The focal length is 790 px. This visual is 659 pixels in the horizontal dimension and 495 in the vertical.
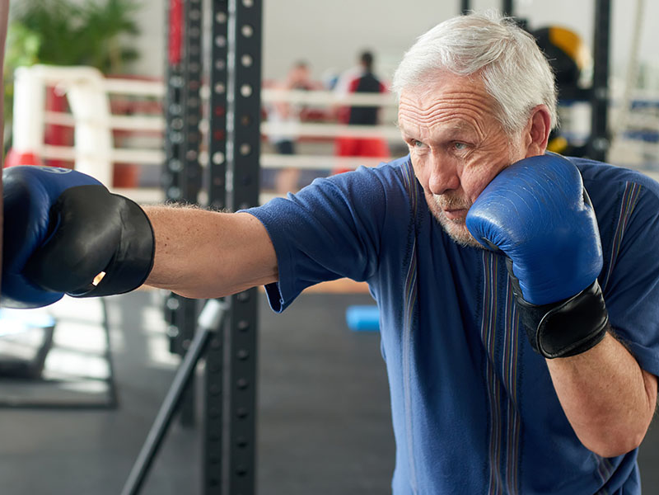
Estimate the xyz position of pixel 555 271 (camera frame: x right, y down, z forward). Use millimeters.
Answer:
(300, 32, 1047)

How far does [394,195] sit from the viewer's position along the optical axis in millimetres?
1316

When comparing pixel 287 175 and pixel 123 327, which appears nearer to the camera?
pixel 123 327

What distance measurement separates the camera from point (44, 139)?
7.51m

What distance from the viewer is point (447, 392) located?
1267 millimetres

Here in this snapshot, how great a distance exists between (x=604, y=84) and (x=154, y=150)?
27.4 feet

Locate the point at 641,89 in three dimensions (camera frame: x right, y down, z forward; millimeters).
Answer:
(5301, -2682, 13408)

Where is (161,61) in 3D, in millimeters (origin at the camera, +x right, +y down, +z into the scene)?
(-2830, -3121, 13396)

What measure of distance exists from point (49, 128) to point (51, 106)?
1.12ft

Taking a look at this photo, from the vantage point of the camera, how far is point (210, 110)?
89.9 inches

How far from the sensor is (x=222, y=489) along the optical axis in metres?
2.38

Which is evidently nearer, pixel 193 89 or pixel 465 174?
pixel 465 174

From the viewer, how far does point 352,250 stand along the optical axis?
1291 millimetres

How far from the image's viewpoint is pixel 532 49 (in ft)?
3.98

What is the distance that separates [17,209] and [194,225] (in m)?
0.34

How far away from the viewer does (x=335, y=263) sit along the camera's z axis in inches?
50.4

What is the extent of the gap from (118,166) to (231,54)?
6808mm

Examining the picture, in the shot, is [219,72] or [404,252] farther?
[219,72]

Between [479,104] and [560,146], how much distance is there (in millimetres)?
2293

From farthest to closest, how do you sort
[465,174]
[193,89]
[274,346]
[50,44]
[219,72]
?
1. [50,44]
2. [274,346]
3. [193,89]
4. [219,72]
5. [465,174]

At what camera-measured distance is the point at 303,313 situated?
521cm

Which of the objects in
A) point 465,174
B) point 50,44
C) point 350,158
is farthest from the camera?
point 50,44

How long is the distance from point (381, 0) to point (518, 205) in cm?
1357
